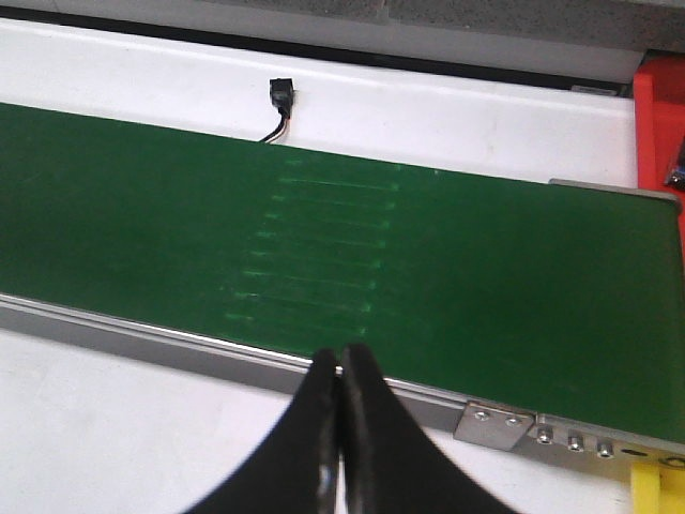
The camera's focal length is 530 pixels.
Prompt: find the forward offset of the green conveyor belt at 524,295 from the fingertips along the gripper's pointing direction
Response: Roughly 17.1 centimeters.

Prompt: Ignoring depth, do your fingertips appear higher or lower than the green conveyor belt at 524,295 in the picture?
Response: In the picture, the fingertips appear lower than the green conveyor belt at 524,295.

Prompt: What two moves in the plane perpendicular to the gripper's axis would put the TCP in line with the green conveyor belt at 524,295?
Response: Go 10.0 centimeters right and 6.0 centimeters down.

